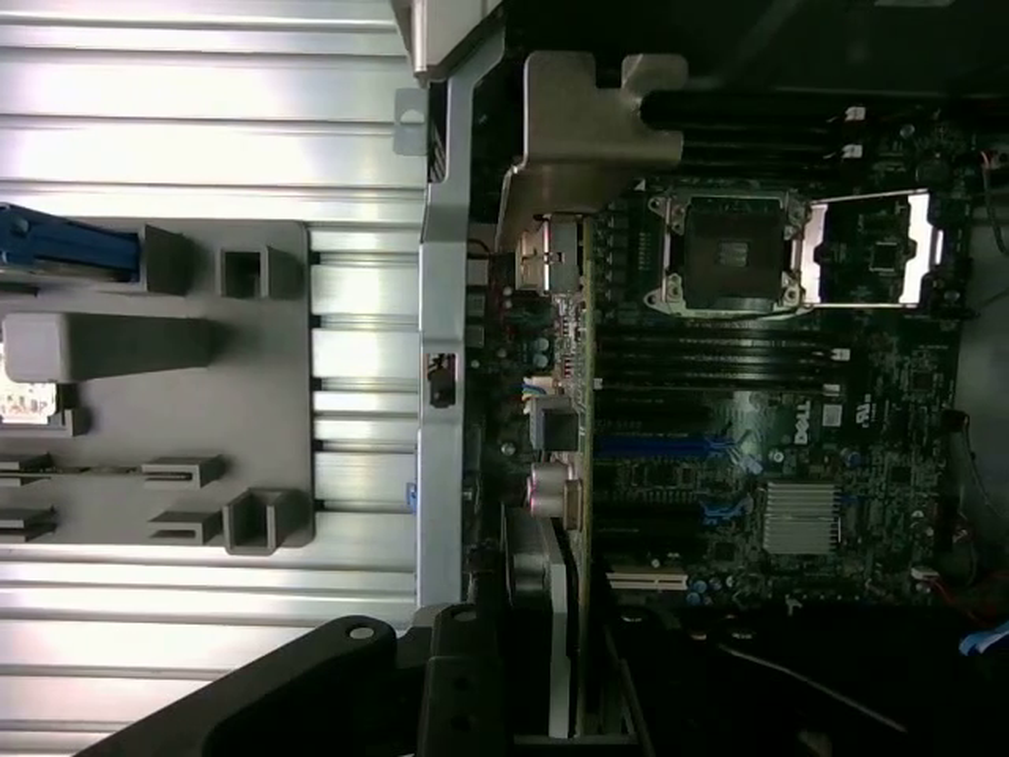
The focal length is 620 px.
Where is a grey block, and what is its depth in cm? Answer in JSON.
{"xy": [65, 347], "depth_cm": 24.9}
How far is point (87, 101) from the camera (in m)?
0.379
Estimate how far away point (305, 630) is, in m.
0.409
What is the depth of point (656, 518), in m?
0.382
